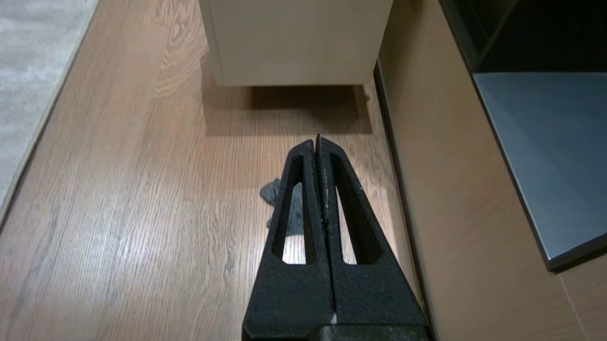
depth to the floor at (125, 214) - 77.1 centimetres
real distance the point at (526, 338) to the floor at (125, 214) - 75.2 centimetres
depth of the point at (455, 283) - 58.0 centimetres
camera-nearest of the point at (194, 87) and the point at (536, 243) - the point at (536, 243)
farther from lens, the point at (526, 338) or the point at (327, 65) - the point at (327, 65)
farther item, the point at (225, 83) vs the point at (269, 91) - the point at (269, 91)
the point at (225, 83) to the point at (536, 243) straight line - 68.5 centimetres
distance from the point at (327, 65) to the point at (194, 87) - 40.2 centimetres
